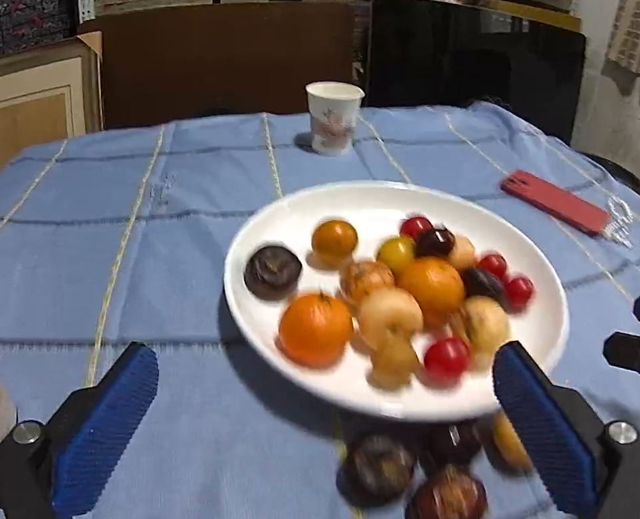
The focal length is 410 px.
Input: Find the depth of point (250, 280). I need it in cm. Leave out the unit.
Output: 28.8
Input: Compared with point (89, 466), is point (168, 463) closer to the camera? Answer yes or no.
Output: No
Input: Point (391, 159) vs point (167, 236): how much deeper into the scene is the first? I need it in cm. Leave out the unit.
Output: 15.9
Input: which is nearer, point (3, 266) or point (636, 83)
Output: point (3, 266)
